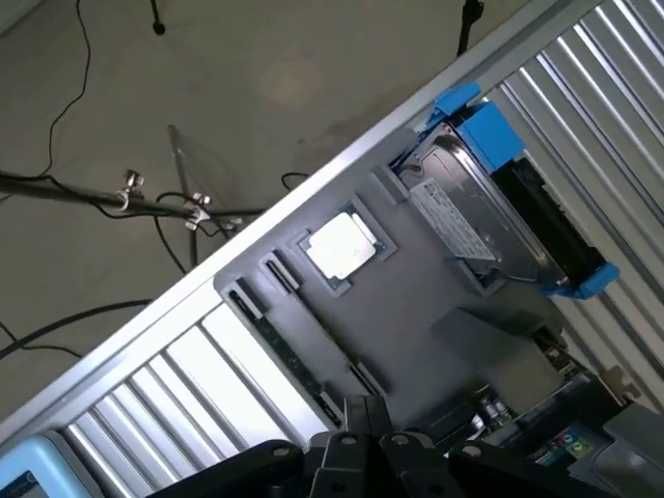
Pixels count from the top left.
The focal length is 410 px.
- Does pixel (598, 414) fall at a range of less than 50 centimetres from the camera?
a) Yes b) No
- a
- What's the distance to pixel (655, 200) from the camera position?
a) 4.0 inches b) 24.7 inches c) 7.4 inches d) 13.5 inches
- d
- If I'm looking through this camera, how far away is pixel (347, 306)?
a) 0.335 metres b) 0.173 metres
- a
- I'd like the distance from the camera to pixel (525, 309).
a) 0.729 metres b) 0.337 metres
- b
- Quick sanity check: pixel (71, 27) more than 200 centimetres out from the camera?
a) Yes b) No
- b
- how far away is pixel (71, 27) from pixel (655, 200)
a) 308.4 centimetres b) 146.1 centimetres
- b
